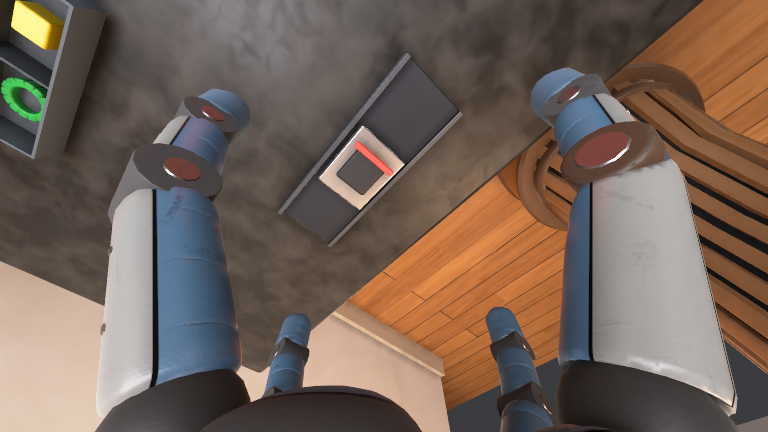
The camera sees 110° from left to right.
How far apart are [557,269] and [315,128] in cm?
167.0

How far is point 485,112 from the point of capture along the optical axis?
0.327m

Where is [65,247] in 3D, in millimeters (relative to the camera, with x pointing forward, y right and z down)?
(432, -508, 50)

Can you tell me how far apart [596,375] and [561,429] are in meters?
0.011

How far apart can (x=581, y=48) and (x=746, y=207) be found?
668 mm

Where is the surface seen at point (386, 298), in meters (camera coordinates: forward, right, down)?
(1.667, 0.015, 0.508)

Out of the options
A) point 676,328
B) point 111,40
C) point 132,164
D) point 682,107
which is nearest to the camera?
point 676,328

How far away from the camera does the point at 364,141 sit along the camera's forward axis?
31.7 centimetres

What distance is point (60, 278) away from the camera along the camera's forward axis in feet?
1.526

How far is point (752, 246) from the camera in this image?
565mm

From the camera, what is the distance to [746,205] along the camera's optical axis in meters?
0.588

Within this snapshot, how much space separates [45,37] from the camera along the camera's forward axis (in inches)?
10.59

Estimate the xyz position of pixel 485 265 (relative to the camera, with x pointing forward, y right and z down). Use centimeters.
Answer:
(153.2, 57.5, 28.0)

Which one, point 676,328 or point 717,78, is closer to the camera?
point 676,328

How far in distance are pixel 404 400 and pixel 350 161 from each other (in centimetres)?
164.3

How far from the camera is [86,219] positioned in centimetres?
40.5

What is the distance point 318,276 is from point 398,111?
296 mm

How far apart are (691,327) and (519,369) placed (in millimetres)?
133

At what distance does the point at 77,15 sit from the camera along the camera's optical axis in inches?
10.12

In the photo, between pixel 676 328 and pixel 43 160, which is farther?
pixel 43 160

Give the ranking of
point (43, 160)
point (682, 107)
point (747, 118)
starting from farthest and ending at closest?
point (747, 118) → point (682, 107) → point (43, 160)

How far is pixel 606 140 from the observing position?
7.3cm

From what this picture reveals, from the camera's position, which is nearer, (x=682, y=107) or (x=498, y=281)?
(x=682, y=107)
